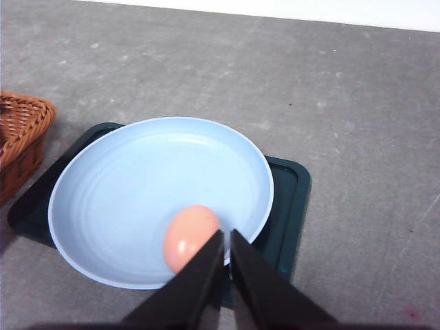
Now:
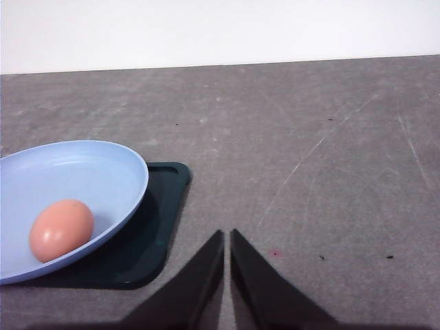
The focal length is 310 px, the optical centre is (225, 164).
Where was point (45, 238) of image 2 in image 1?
[180, 250]
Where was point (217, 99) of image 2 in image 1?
[337, 75]
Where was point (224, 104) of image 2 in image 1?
[345, 84]
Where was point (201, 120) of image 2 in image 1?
[318, 103]
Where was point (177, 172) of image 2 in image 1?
[296, 176]
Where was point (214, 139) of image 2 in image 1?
[335, 134]
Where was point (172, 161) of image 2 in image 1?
[290, 158]
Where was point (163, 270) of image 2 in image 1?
hidden
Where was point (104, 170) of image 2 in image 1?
[219, 157]
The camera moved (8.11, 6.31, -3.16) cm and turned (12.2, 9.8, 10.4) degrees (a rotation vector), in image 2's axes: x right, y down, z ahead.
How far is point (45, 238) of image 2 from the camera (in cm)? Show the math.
In image 1: (180, 250)
Lens distortion: small
Without the rotation = (180, 250) rotated by (-12.2, -9.8, -10.4) degrees = (142, 345)
Parallax in y = 345 - 238 = 107 px
Pixels from centre = 345 - 164 = 181 px
Depth = (focal length * move down - pixels from centre * move ahead) / parallax = (310 * 6.31 - 181 * (-3.16)) / 107 = (1956.1 - (-571.96)) / 107 = 2528.06 / 107 = 23.6 cm
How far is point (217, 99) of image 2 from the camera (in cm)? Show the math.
In image 1: (337, 75)
Lens distortion: small
Without the rotation = (337, 75) rotated by (-12.2, -9.8, -10.4) degrees = (266, 133)
Parallax in x = 266 - 217 = 49 px
Pixels from centre = 266 - 225 = 41 px
Depth = (focal length * move right - pixels from centre * move ahead) / parallax = (310 * 8.11 - 41 * (-3.16)) / 49 = (2514.1 - (-129.56)) / 49 = 2643.66 / 49 = 54.0 cm
